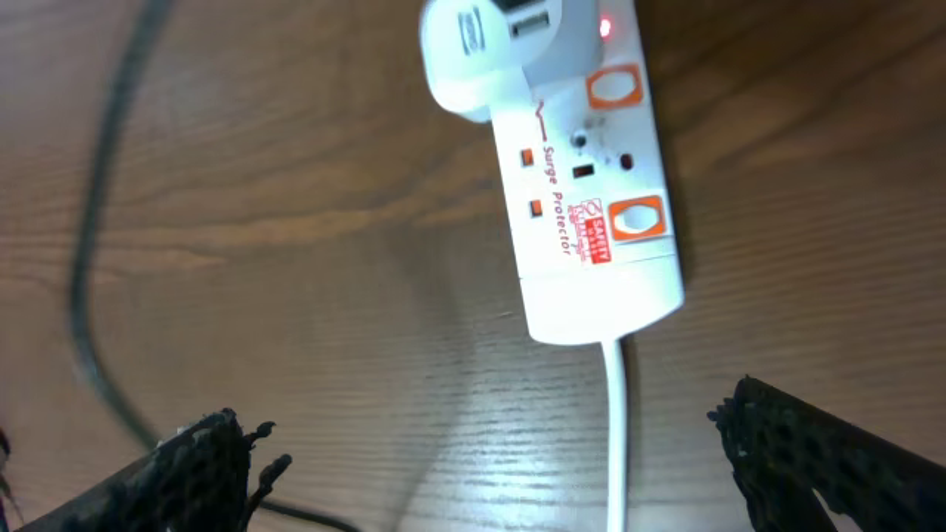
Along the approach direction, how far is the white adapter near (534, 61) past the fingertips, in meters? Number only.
0.113
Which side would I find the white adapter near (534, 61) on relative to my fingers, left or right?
right
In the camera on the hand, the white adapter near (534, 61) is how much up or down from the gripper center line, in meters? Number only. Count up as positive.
0.066
